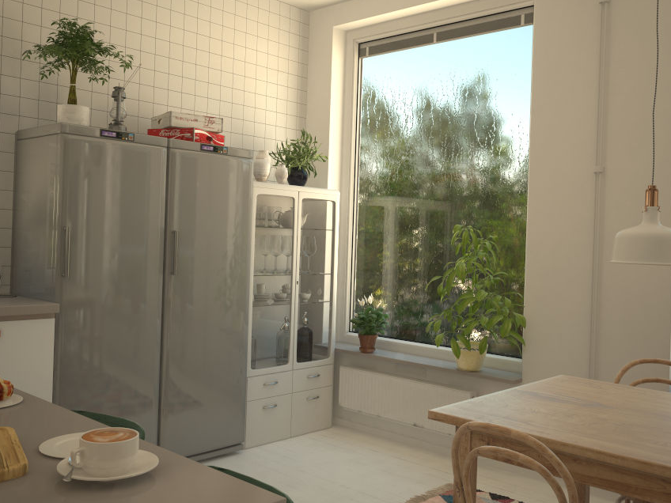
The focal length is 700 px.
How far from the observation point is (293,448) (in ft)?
13.9

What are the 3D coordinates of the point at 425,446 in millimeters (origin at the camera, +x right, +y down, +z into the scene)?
(550, 1192, 4300)

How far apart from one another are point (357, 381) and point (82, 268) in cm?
196

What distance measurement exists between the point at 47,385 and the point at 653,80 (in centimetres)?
320

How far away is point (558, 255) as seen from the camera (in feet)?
12.2

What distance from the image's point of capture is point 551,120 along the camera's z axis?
12.3 ft

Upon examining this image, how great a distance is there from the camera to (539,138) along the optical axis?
12.4ft

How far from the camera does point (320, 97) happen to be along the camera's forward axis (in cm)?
496

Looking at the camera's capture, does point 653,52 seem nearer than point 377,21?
Yes

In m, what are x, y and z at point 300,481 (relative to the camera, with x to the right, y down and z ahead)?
(-0.18, 1.19, 3.67)

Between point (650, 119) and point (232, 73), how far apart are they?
8.42ft

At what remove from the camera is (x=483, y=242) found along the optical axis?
397 cm

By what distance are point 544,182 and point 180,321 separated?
2089mm

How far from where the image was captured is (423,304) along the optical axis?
4541mm

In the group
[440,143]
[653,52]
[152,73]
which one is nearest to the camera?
[653,52]

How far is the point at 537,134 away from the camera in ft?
12.5

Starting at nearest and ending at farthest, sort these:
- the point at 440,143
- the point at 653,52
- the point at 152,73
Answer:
the point at 653,52 → the point at 152,73 → the point at 440,143

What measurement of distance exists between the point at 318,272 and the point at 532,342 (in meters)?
1.46

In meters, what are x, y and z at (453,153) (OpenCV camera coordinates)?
(0.74, -0.61, 4.39)

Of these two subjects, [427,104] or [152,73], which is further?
[427,104]

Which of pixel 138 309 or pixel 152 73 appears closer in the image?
pixel 138 309

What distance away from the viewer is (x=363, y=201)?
16.1 feet

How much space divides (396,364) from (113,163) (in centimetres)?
213
